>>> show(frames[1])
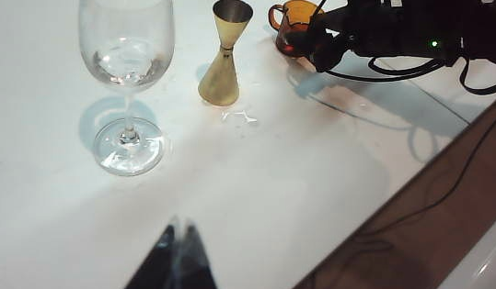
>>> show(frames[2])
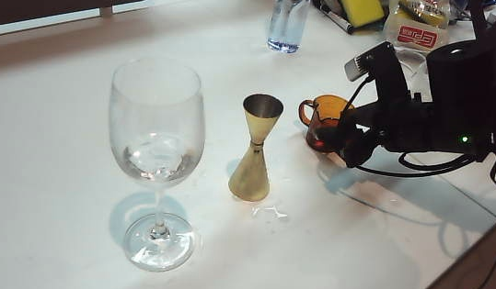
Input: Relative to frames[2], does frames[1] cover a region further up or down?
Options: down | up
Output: down
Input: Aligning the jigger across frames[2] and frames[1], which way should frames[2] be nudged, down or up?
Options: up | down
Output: up
